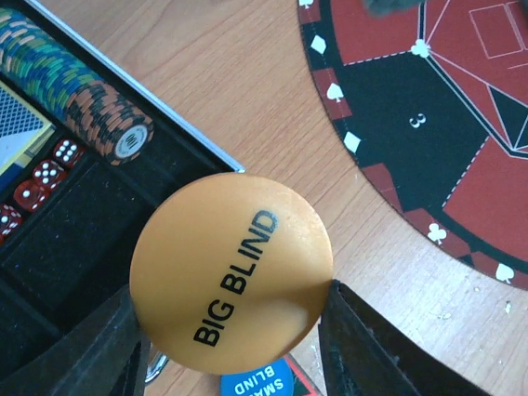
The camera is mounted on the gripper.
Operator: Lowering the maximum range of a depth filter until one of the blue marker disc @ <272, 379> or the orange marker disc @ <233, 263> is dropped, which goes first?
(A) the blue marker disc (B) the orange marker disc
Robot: (A)
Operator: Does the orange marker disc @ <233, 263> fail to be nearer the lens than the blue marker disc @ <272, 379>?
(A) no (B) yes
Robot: (A)
